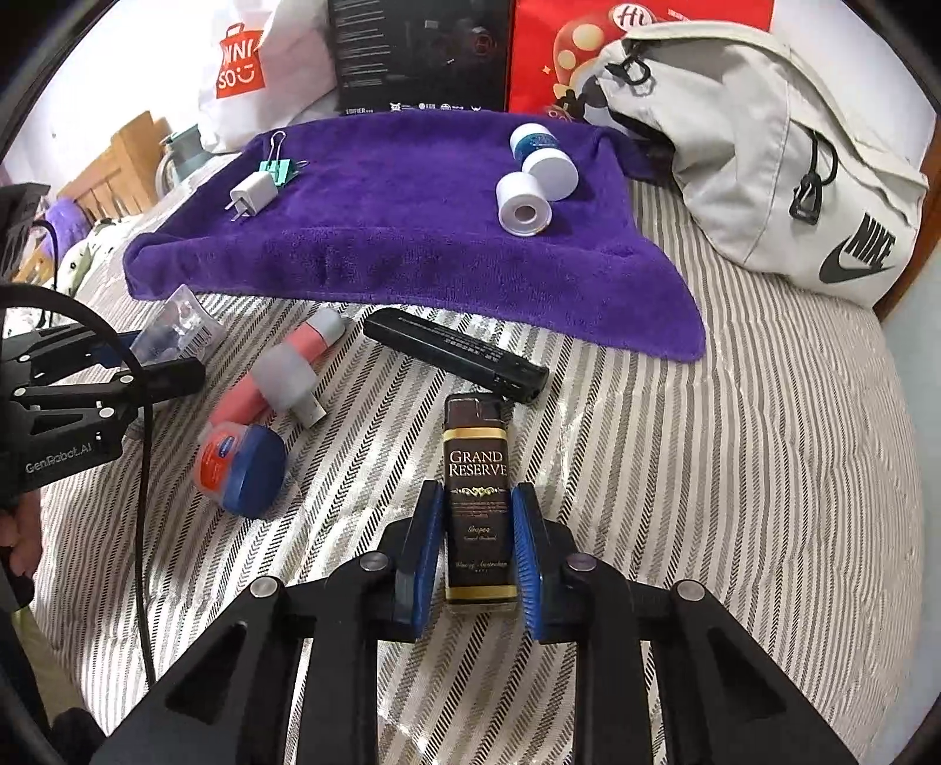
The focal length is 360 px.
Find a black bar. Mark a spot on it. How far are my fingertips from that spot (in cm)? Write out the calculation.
Where the fingertips would meet: at (481, 500), depth ≈ 12.9 cm
Black bar: at (456, 352), depth ≈ 14.2 cm
Forward = object depth − fingertip depth = 14.2 − 12.9 = 1.3 cm
Right of the fingertips ≈ -1.0 cm
Down from the fingertips ≈ -5.5 cm
Straight-line distance = √(forward² + right² + down²) = √(1.3² + (-1.0)² + (-5.5)²) = 5.7 cm
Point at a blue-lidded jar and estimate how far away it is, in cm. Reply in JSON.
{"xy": [241, 462], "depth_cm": 11.0}
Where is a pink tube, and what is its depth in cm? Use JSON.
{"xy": [258, 388], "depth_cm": 12.9}
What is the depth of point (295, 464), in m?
0.131
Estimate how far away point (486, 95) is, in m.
0.275
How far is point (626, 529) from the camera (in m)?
0.120
